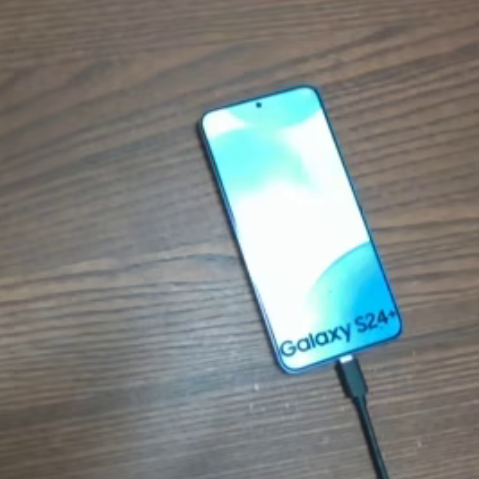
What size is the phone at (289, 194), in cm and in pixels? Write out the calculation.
Physical size ≈ 15.4 cm
Edges: (257, 98), (344, 353)
Size in pixels = √((344 − 257)² + (353 − 98)²) = 269 px
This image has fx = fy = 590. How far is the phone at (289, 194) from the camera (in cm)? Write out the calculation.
Depth = focal length × physical size ÷ size in pixels = 590 × 15.4 ÷ 269 = 33.8 cm
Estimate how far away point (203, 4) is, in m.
0.35
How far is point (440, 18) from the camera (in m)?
0.37
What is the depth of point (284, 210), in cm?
33.2
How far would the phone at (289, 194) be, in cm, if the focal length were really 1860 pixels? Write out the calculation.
Depth = focal length × physical size ÷ size in pixels = 1860 × 15.4 ÷ 269 = 106.5 cm
